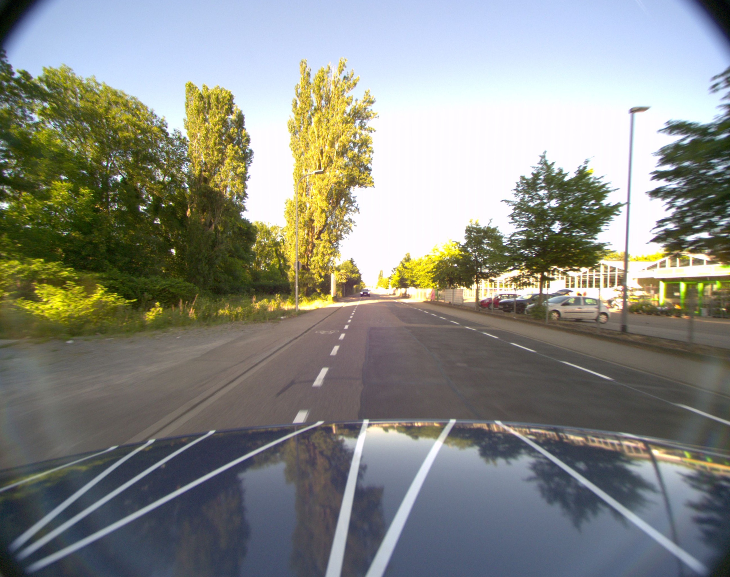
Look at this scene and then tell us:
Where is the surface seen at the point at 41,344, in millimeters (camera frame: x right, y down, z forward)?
(-9217, 1509, 7281)

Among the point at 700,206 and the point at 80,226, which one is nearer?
the point at 700,206

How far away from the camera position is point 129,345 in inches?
295

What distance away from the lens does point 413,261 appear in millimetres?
41731

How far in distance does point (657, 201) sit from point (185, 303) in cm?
3086

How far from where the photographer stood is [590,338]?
9007 millimetres

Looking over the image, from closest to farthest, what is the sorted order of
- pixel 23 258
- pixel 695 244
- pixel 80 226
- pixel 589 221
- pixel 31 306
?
pixel 695 244 < pixel 589 221 < pixel 31 306 < pixel 23 258 < pixel 80 226

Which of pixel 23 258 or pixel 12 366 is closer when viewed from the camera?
pixel 12 366

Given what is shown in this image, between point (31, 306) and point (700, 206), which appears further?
point (31, 306)

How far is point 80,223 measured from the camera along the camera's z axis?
21.7 m

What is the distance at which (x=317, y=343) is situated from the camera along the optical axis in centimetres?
829

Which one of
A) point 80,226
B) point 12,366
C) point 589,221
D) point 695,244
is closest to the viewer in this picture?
point 12,366

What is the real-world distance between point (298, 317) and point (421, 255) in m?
29.8

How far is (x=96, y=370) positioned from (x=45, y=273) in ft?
49.7

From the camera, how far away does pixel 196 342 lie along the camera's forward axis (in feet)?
26.4

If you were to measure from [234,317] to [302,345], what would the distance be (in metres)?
7.68

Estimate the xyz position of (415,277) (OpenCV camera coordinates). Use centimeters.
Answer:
(791, -223, 4125)

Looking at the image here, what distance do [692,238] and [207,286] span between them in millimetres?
39531

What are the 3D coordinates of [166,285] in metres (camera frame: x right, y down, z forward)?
(-17.47, -0.52, 22.46)

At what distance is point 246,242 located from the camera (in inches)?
2033

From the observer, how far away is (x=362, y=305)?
27139mm

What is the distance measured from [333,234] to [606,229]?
23.5m

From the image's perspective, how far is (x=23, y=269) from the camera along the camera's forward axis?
1316cm
